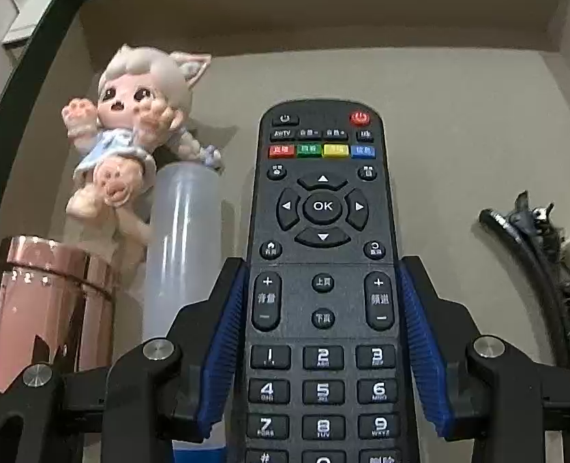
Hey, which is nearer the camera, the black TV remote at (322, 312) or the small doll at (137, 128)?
black TV remote
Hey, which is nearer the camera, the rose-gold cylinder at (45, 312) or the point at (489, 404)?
point at (489, 404)
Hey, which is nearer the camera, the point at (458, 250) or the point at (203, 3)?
point at (458, 250)
